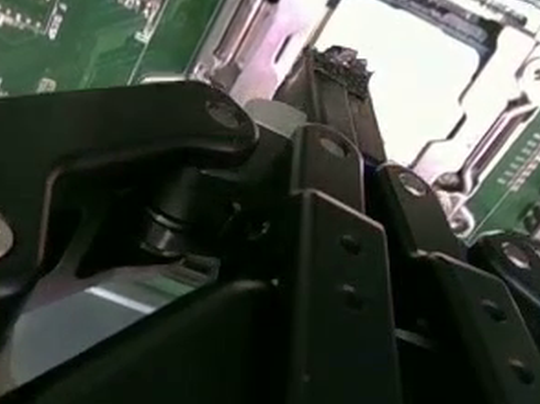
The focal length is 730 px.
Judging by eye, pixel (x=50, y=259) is 9 centimeters from the camera.
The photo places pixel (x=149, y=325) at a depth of 8 centimeters.
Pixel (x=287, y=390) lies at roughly 7 centimeters from the camera.
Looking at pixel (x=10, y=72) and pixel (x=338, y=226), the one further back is pixel (x=10, y=72).
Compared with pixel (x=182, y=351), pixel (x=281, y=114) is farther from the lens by 6 centimeters.
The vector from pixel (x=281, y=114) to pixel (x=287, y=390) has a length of 7 centimeters.
